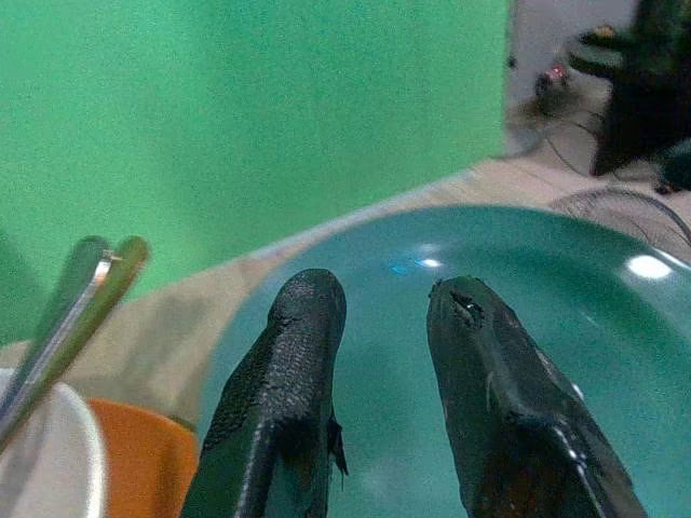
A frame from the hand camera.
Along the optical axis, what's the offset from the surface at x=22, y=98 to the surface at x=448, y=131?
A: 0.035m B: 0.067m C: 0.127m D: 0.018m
C: 0.127m
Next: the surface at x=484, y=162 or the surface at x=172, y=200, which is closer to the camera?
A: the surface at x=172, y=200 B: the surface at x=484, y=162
A: the surface at x=172, y=200
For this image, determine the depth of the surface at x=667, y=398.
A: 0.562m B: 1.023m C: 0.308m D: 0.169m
D: 0.169m
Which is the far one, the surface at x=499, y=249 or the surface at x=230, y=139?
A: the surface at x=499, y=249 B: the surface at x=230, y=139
B: the surface at x=230, y=139
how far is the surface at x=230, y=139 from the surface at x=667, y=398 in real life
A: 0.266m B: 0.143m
A: 0.266m
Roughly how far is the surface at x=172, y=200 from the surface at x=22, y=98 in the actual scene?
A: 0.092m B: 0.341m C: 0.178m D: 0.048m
A: 0.092m
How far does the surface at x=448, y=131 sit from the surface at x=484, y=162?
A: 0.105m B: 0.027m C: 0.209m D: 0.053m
D: 0.053m
